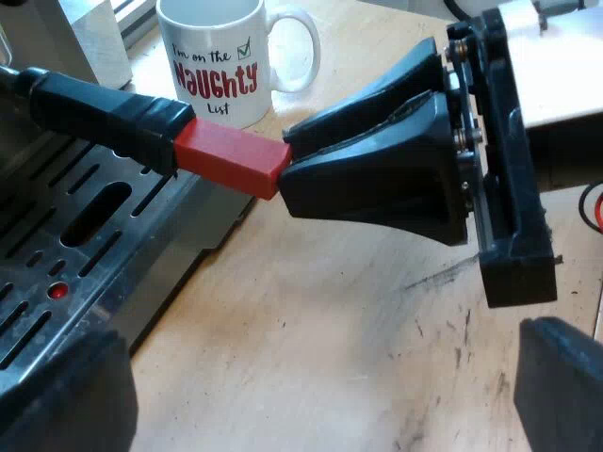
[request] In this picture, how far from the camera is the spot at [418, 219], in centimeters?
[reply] Approx. 21 cm.
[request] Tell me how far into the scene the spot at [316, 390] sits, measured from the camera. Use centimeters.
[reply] Approx. 33 cm.
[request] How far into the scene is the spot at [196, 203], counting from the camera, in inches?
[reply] Approx. 14 in.
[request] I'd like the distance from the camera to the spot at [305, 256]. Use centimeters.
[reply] Approx. 40 cm.
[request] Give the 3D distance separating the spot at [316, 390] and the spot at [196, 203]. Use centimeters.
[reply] Approx. 13 cm.
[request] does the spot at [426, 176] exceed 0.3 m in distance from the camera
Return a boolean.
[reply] False
